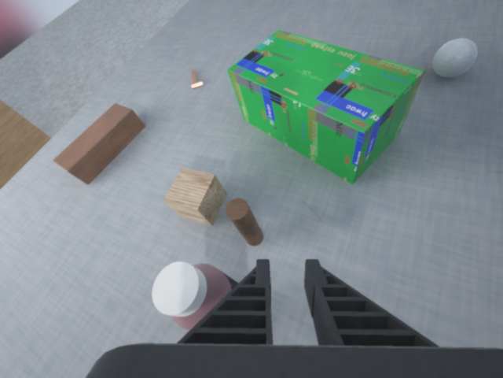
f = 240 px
1. Horizontal alignment with the cylinder located at x=244, y=221 requires moving which way, left or right?
Easy: left.
2. Aligning with the bottle located at x=189, y=291. Lateral correction? Vertical correction in cm?
Go 5.6 centimeters left and 1.3 centimeters down.
3. What's the along-axis gap between the gripper tips and the box located at x=324, y=100 in cm?
13.0 centimeters more.
4. You're looking through the wrist camera. How would you move to aim straight at the hex key located at x=194, y=80 in cm?
Shift it 13.4 centimeters left and 13.9 centimeters up.
